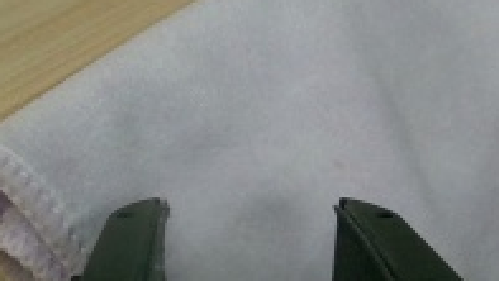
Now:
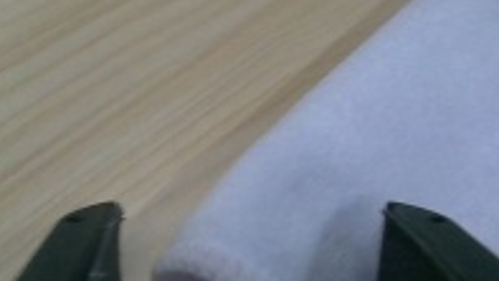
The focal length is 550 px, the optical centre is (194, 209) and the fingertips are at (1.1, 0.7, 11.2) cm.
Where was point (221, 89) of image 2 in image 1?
[82, 42]
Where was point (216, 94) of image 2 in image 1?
[76, 46]
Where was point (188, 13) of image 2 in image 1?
out of view
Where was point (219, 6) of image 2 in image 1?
out of view
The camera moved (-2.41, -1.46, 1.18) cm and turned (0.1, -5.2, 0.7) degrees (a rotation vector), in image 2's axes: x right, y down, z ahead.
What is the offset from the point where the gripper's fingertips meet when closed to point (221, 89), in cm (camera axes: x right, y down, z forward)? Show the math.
In image 1: (82, 42)
Lens distortion: small
Without the rotation = (82, 42) rotated by (-0.1, 5.2, -0.7) degrees = (131, 46)
Parallax in x = 131 - 221 = -90 px
Pixels from centre = 131 - 194 = -63 px
Depth = (focal length × move right - pixels from centre × move ahead) / parallax = (550 × (-2.41) - (-63) × 1.18) / (-90) = (-1325.5 - (-74.34)) / (-90) = -1251.16 / (-90) = 13.9 cm
Right of the camera = (x - centre x) × depth / focal length = (221 - 194) × 13.9 / 550 = 0.7 cm
Down from the camera = (y - centre y) × depth / focal length = (89 - 209) × 13.9 / 550 = -3.0 cm
From the fingertips = (right, down, depth) - fingertips = (0.7, -3.0, 13.9) - (1.1, 0.7, 11.2) = (-0.4, -3.7, 2.7) cm
Is that point where the fingertips would close? no
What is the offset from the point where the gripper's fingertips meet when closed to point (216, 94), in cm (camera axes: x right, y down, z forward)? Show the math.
In image 1: (76, 46)
Lens distortion: small
Without the rotation = (76, 46) rotated by (-0.1, 5.2, -0.7) degrees = (125, 51)
Parallax in x = 125 - 216 = -91 px
Pixels from centre = 125 - 194 = -69 px
Depth = (focal length × move right - pixels from centre × move ahead) / parallax = (550 × (-2.41) - (-69) × 1.18) / (-91) = (-1325.5 - (-81.42)) / (-91) = -1244.08 / (-91) = 13.7 cm
Right of the camera = (x - centre x) × depth / focal length = (216 - 194) × 13.7 / 550 = 0.5 cm
Down from the camera = (y - centre y) × depth / focal length = (94 - 209) × 13.7 / 550 = -2.9 cm
From the fingertips = (right, down, depth) - fingertips = (0.5, -2.9, 13.7) - (1.1, 0.7, 11.2) = (-0.6, -3.6, 2.5) cm
Is that point where the fingertips would close? no
